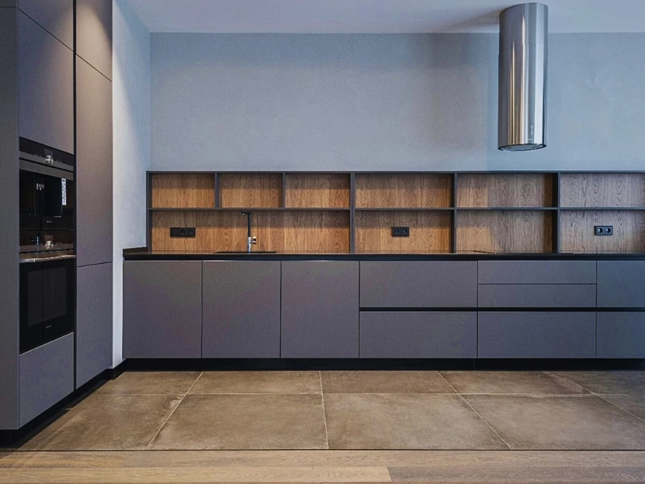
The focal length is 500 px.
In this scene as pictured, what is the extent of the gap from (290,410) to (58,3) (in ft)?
8.24

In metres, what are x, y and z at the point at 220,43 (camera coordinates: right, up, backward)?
(-0.85, 1.65, -4.16)

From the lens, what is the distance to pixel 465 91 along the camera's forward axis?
4180mm

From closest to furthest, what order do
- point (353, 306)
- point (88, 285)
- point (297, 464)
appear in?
point (297, 464) → point (88, 285) → point (353, 306)

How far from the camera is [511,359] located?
3653 millimetres

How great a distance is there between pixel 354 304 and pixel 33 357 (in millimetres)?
2019

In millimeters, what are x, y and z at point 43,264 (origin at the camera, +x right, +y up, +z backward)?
(-1387, -110, -2474)

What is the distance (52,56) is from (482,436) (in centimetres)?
288

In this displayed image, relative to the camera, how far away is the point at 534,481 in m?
2.03

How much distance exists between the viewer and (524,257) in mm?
3620

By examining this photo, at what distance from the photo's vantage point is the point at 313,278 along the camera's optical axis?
3.59 metres

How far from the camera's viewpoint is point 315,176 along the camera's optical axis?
4.21m

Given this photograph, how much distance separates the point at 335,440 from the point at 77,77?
2.42 metres

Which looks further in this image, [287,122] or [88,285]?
[287,122]

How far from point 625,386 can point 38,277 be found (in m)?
3.53

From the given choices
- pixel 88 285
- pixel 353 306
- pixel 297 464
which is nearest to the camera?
pixel 297 464

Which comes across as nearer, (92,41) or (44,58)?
(44,58)

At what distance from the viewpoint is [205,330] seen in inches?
140

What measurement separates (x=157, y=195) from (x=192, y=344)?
4.39ft

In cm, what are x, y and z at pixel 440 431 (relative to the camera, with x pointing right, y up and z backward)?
(59, -94, -252)

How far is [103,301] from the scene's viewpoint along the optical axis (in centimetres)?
321

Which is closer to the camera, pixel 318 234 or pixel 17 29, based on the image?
pixel 17 29

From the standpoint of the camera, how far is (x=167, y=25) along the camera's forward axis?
401 centimetres
